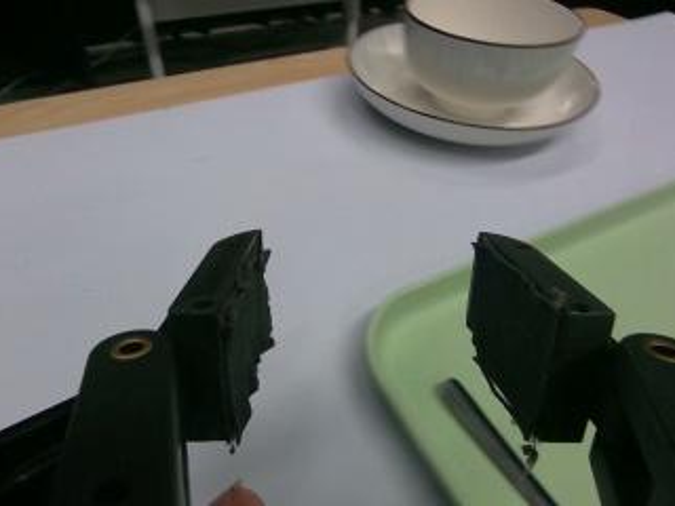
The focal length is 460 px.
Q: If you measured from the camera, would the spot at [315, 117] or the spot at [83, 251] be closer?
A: The spot at [83, 251]
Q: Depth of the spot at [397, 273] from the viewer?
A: Around 233 millimetres
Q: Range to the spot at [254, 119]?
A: Around 332 millimetres
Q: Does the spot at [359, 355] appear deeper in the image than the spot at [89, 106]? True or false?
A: False
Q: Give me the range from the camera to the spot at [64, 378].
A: Around 182 millimetres
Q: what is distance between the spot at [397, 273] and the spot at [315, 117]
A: Around 161 millimetres
